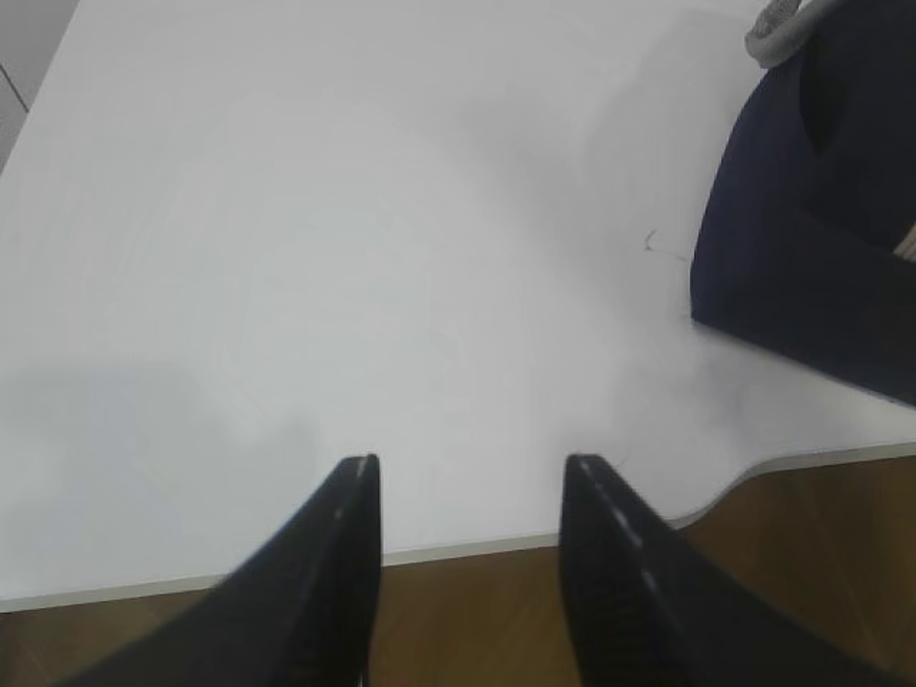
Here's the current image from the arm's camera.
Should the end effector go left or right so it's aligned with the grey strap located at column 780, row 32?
Right
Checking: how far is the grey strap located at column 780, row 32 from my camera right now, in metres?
0.36 metres
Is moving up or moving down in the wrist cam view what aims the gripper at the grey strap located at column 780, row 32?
Up
